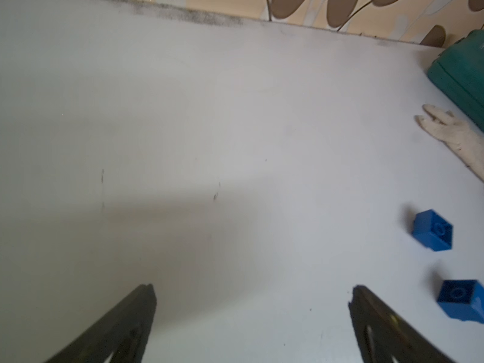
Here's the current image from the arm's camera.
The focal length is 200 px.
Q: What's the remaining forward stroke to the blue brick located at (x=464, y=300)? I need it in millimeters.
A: Approx. 66 millimetres
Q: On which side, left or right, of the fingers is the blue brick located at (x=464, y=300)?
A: Right
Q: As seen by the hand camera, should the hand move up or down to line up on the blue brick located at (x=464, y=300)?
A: Down
